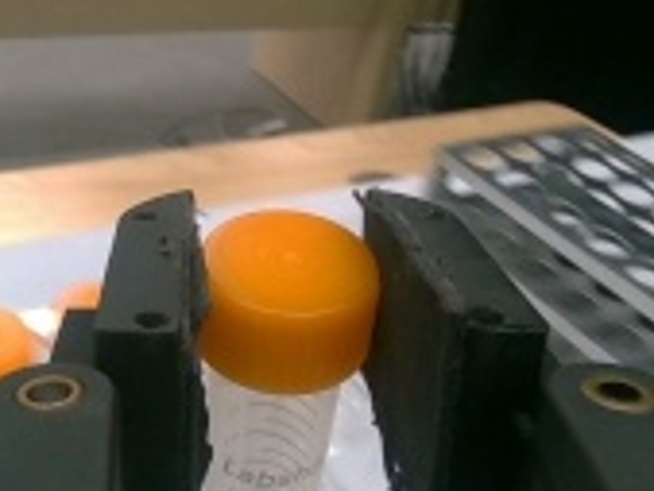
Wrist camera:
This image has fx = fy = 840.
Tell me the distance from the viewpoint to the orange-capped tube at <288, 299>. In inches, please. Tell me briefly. 3.9 inches from the camera.
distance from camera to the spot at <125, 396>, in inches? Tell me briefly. Estimated at 3.1 inches.
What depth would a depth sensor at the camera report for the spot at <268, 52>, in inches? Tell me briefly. The spot at <268, 52> sits about 91.6 inches away.
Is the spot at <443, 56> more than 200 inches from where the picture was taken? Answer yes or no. no
